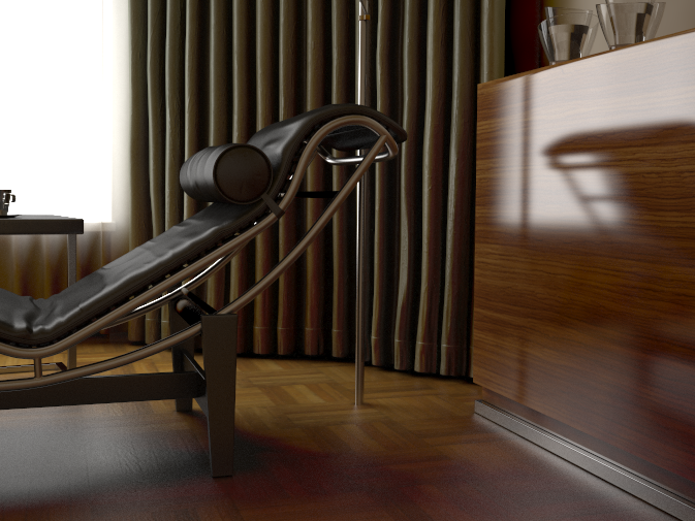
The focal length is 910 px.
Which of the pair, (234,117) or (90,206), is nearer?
(234,117)

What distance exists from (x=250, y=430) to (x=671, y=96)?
1.29 m

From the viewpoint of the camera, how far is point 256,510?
1731mm

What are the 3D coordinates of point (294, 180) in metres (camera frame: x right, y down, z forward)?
(-0.11, -0.17, 1.96)

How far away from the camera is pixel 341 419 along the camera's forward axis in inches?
95.7

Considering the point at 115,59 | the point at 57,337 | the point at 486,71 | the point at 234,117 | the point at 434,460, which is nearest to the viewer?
the point at 57,337

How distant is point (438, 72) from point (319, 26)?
513 mm

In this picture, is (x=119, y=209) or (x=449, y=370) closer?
(x=449, y=370)

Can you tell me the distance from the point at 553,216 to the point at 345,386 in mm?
1039

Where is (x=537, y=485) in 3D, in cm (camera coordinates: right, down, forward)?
(39, 46, 188)

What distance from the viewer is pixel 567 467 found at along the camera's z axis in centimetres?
200

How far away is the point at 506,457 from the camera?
2080 millimetres

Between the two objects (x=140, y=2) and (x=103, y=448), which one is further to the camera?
(x=140, y=2)

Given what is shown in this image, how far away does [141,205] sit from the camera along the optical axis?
3558 millimetres

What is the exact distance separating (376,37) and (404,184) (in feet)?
1.77

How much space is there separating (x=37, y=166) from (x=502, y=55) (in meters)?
1.84

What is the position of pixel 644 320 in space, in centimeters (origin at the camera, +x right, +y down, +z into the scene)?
(58, 12, 175)

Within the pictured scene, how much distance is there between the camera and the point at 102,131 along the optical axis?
11.7 feet

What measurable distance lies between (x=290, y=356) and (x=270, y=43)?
114cm

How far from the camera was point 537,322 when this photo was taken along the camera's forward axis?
7.05 feet

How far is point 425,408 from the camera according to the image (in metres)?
2.56

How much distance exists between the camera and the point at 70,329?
186 cm

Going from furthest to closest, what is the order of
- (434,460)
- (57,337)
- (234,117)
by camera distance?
(234,117) → (434,460) → (57,337)
